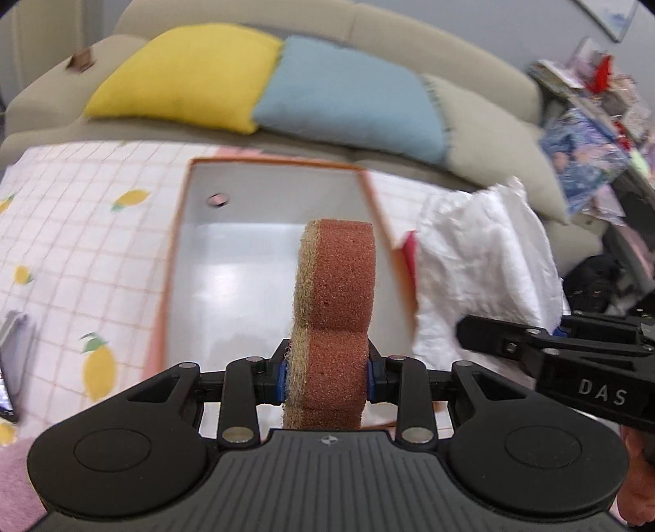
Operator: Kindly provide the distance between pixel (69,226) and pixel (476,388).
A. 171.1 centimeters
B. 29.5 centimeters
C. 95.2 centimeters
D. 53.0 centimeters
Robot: D. 53.0 centimeters
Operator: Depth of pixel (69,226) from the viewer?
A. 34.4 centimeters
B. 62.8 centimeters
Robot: A. 34.4 centimeters
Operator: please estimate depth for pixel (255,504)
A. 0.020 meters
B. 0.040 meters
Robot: B. 0.040 meters
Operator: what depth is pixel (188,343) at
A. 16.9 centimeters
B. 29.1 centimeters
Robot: B. 29.1 centimeters
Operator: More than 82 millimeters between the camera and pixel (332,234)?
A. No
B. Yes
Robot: B. Yes
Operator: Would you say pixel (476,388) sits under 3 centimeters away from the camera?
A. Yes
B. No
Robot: B. No
